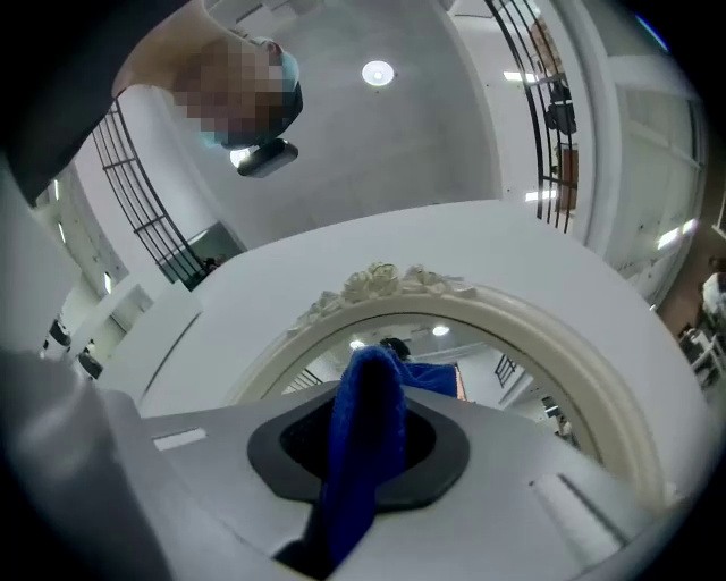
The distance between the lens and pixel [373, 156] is 2.832 meters.
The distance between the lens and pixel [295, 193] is 3.350 meters.
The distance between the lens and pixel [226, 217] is 3.364 meters.
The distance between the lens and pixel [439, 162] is 2.831 meters.
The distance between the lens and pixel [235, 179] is 2.858 meters.
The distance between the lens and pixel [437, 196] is 3.361 meters.
